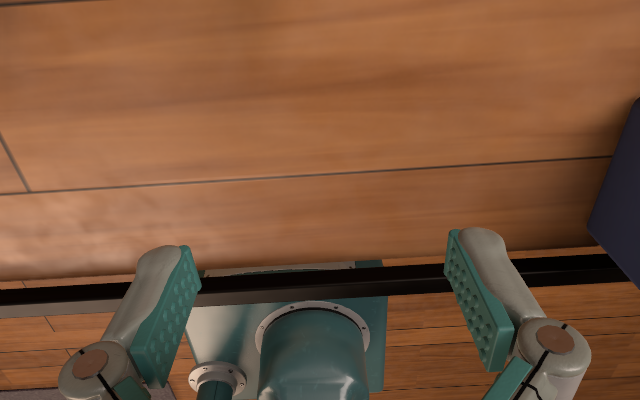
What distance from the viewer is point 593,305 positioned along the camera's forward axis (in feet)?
6.022

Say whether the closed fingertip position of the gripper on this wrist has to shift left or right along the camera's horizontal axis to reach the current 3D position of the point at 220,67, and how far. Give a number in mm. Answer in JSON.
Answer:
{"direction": "left", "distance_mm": 65}

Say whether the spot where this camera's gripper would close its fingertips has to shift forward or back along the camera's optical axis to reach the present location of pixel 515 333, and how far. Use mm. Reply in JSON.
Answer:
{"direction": "back", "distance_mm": 28}

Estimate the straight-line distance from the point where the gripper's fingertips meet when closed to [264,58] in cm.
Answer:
18.8

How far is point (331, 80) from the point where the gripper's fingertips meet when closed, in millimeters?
186

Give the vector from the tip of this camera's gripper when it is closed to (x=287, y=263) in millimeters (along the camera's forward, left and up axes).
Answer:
(253, 29, -41)

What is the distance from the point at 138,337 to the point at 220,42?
0.712ft

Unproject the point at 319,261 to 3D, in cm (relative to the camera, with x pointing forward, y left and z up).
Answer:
(37.2, 0.0, -5.5)

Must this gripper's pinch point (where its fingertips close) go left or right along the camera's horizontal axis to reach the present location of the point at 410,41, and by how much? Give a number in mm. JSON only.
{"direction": "right", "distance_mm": 57}

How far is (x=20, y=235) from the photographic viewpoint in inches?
13.61

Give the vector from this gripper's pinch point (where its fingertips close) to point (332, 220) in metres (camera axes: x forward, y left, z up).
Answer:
(0.226, -0.010, -0.001)

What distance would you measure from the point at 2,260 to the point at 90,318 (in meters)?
1.675

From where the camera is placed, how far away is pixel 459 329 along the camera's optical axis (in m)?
1.906

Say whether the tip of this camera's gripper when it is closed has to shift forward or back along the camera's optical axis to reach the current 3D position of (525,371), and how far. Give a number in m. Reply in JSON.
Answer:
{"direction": "back", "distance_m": 0.042}

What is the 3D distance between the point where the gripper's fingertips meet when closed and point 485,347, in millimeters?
48

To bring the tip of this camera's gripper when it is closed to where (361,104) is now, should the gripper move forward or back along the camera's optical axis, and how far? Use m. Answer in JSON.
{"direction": "forward", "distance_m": 0.170}

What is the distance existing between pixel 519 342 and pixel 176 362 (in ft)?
7.128

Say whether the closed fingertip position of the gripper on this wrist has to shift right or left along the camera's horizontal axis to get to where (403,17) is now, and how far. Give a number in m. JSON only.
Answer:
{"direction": "right", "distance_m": 0.051}

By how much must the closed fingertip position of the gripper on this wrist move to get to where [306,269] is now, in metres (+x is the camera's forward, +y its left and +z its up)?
(0.437, 0.018, -0.076)

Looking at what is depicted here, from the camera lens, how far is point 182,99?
0.931ft
